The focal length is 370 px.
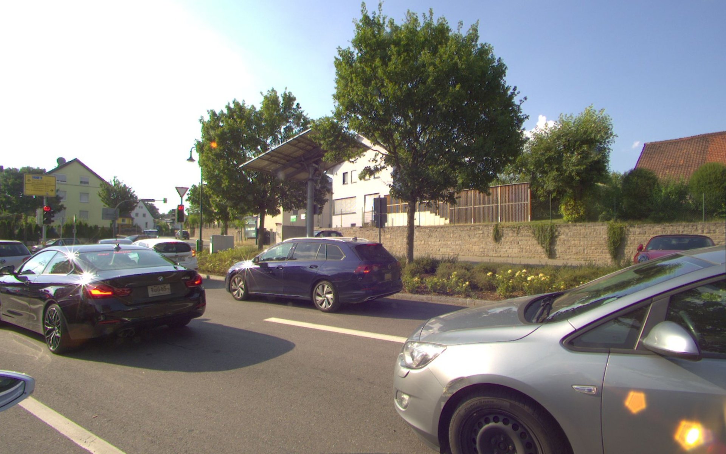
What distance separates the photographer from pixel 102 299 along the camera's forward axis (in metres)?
4.68

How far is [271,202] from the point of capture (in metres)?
18.1

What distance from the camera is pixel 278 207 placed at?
18.1m

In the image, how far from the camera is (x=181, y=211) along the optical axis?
24.5 m

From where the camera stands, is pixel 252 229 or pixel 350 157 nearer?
pixel 350 157

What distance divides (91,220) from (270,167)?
198 ft

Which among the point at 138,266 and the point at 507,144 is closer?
the point at 138,266

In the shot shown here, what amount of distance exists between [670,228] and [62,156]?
80154 mm

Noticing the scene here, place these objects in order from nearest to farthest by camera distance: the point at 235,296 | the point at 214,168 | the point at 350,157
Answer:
the point at 235,296 < the point at 350,157 < the point at 214,168

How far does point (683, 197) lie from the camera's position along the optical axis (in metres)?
18.5

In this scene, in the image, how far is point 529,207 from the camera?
79.3ft

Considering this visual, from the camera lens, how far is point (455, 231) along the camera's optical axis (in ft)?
84.6

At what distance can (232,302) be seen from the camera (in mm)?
8574

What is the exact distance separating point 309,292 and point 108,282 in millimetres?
3678

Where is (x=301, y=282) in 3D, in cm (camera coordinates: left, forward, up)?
(128, 773, -96)

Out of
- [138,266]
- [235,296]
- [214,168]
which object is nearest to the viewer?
[138,266]

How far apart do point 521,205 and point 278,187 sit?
1595 cm

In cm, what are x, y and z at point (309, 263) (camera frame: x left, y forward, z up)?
(114, 774, -58)

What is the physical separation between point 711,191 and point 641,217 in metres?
2.90

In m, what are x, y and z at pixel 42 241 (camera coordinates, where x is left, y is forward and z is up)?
(38.28, 44.32, -0.86)

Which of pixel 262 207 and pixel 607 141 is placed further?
pixel 607 141

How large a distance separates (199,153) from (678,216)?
23.8 m

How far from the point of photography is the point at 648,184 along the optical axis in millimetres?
18795
